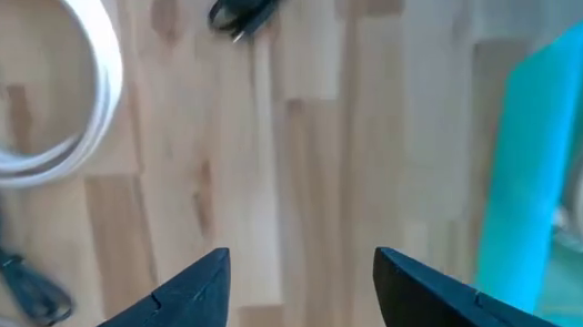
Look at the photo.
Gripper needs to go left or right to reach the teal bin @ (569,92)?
Right.
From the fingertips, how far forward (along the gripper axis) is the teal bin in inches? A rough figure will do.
3 inches.
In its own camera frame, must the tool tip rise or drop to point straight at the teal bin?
Up.
